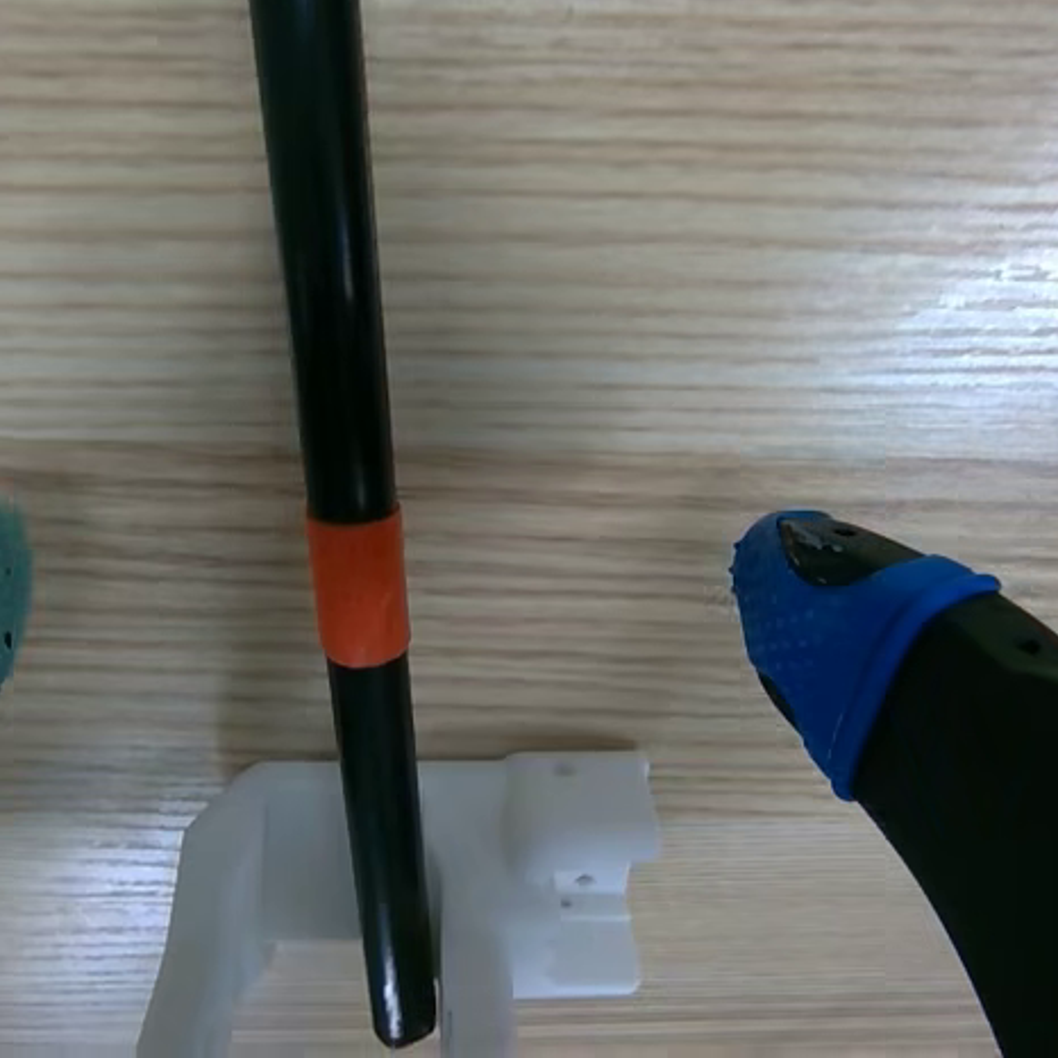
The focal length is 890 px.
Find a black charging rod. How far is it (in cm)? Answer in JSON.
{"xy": [332, 309], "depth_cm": 10.0}
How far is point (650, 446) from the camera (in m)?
0.144
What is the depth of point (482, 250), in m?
0.127
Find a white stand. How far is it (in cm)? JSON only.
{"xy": [568, 875], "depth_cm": 15.9}
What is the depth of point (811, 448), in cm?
14.6
